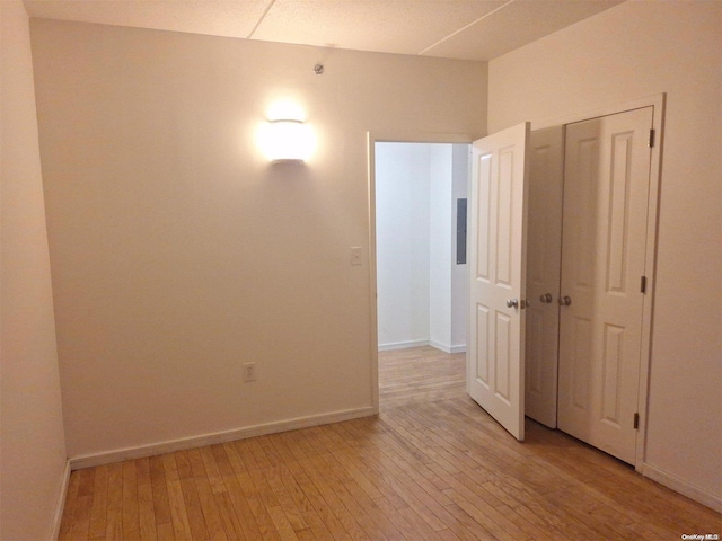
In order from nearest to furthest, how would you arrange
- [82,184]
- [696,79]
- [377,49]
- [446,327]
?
[696,79], [82,184], [377,49], [446,327]

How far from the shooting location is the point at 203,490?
264 centimetres

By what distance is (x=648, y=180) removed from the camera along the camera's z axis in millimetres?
2570

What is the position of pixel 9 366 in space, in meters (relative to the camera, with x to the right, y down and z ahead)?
(-1.22, 0.33, 1.76)

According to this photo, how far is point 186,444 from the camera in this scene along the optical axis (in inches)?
122

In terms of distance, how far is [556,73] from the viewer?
3.06m

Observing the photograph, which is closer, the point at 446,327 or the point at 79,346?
the point at 79,346

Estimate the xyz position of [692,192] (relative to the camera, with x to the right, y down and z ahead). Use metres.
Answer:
(1.55, -0.37, 2.37)

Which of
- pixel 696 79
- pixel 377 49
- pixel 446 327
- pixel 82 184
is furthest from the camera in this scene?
pixel 446 327

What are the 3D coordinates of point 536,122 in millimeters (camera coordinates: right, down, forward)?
(1117, -945, 3225)

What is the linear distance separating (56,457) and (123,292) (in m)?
0.90

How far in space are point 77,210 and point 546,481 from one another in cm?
290

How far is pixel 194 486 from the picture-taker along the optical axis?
2684 millimetres

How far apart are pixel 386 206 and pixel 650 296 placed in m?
2.90

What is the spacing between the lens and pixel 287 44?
10.2 ft

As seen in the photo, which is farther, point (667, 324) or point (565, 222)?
point (565, 222)

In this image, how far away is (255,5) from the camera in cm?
250

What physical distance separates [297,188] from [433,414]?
1835mm

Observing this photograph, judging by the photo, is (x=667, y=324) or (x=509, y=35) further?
(x=509, y=35)

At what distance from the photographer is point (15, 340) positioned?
1.85 metres

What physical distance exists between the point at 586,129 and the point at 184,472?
118 inches

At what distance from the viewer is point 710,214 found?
7.57 feet

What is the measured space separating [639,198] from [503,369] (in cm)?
131
